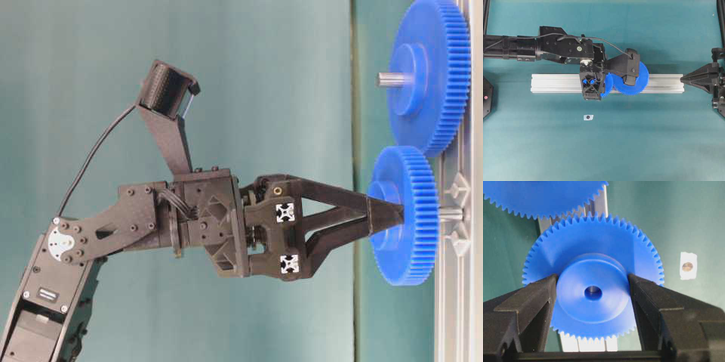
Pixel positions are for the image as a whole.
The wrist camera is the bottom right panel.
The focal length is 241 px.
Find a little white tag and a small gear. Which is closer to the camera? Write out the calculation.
Little white tag: pixel (689, 265), depth ≈ 26.0 cm
Small gear: pixel (596, 253), depth ≈ 16.5 cm
Comparison: 16.5 < 26.0
Closer to the camera: small gear
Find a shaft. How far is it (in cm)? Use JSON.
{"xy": [592, 289], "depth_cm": 17.2}
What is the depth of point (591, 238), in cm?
16.1
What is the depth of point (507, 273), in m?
0.26
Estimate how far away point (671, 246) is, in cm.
25.0
